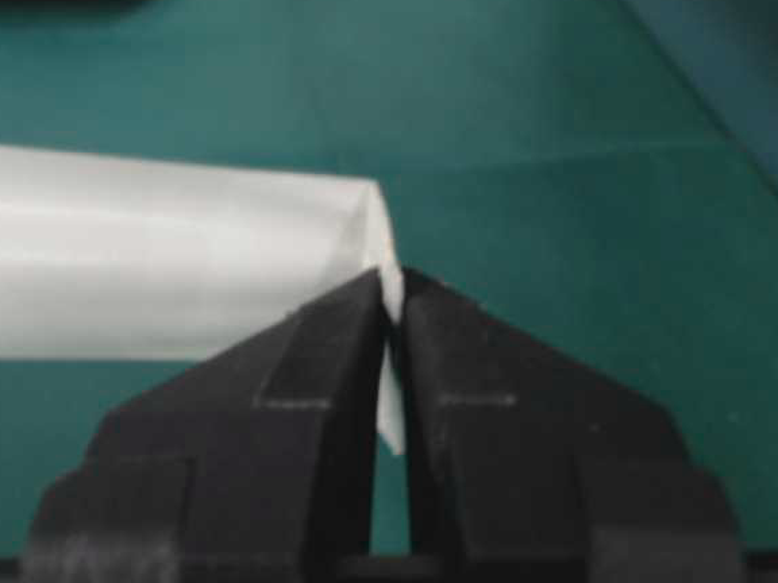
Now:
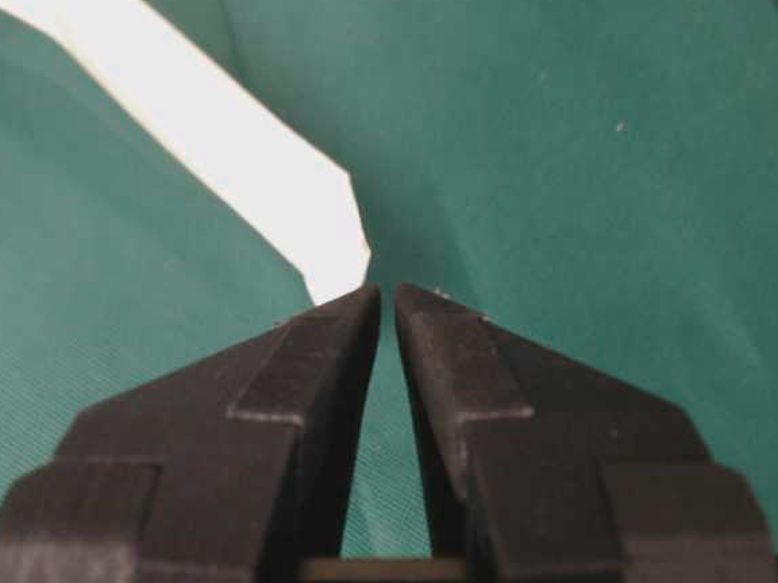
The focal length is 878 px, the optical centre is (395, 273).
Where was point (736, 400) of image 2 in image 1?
out of view
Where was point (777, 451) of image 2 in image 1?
out of view
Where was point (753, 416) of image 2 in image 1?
out of view
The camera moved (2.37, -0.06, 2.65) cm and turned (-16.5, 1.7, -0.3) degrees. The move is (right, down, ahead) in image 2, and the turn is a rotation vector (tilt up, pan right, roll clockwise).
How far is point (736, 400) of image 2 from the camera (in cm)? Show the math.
Same point in image 1: out of view, so can't triangulate
Depth by eye ≈ 25.5 cm
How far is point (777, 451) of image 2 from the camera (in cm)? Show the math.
Same point in image 1: out of view, so can't triangulate
Depth by eye ≈ 24.7 cm
